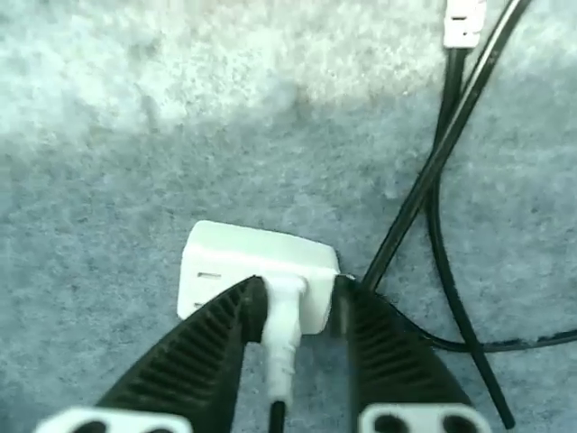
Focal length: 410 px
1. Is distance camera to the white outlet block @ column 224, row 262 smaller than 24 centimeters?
yes
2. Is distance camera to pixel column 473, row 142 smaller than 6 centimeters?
no
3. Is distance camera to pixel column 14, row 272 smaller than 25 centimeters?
yes
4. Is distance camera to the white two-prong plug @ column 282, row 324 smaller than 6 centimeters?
no
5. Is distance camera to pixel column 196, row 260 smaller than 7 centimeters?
no
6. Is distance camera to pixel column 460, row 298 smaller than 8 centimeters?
no
